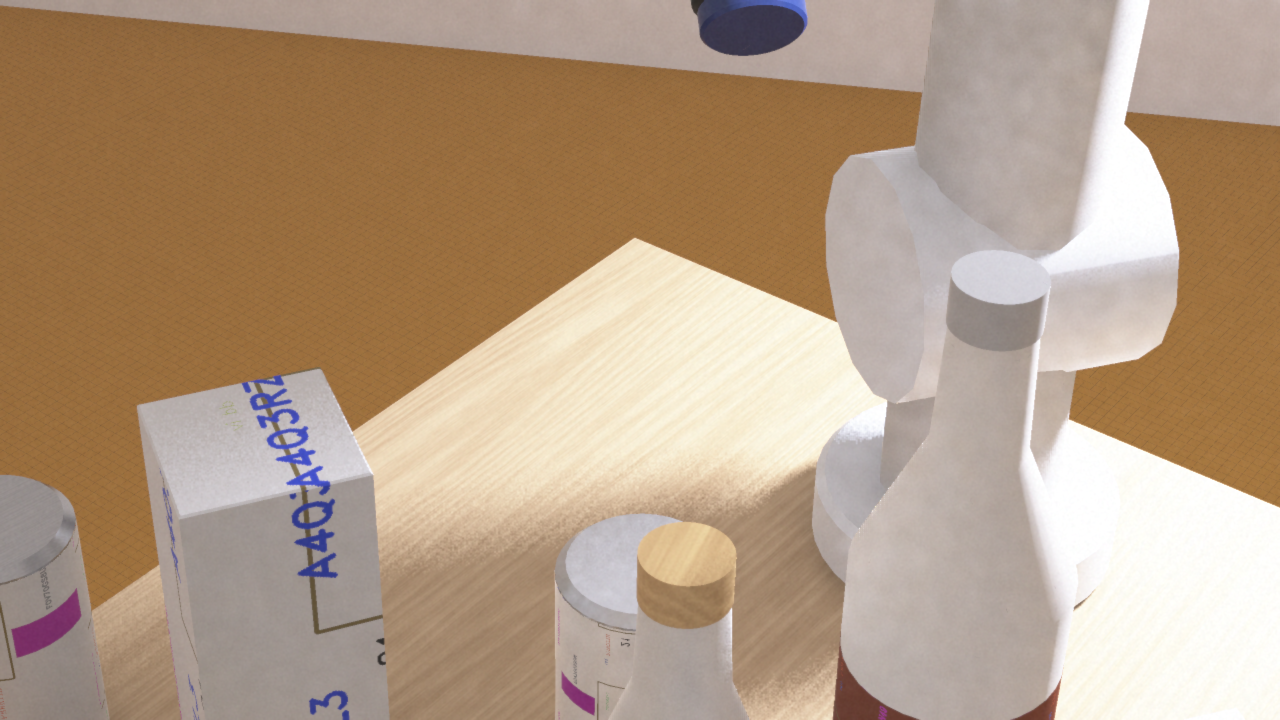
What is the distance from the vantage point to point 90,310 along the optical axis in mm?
2471

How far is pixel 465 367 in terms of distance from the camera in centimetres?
114.3

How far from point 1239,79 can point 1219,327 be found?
492mm

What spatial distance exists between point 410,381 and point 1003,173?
1.55 meters

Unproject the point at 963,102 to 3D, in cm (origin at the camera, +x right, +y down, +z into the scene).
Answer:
(12.7, -10.1, 86.9)

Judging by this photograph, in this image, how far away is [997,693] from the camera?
71.9cm

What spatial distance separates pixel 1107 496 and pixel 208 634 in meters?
0.44

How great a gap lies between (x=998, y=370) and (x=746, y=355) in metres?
0.49

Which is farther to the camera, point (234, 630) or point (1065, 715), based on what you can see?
point (1065, 715)

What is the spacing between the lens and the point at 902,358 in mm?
918

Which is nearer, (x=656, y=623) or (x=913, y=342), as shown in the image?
(x=656, y=623)

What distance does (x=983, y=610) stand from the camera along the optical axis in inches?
27.67

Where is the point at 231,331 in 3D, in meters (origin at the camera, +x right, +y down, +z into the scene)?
(-0.450, -0.031, 2.443)

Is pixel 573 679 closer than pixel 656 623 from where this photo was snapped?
No

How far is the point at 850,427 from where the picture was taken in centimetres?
104.9

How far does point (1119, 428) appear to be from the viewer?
7.629 feet

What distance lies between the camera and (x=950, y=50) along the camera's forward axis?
865 mm
